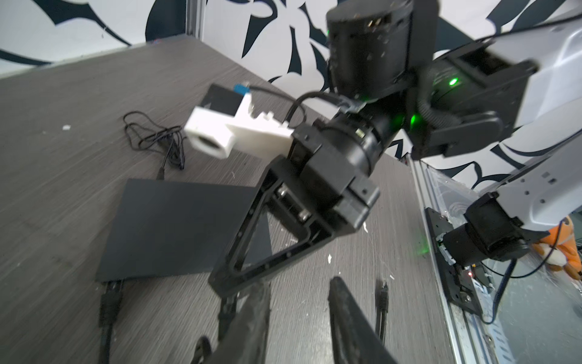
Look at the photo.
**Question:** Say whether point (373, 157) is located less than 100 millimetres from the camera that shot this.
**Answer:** no

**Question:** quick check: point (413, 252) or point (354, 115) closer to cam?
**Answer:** It's point (354, 115).

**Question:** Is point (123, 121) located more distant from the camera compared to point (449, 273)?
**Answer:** no

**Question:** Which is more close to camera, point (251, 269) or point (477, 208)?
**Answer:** Point (251, 269), I think.

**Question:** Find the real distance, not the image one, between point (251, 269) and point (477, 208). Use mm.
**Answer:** That's roughly 421 millimetres.

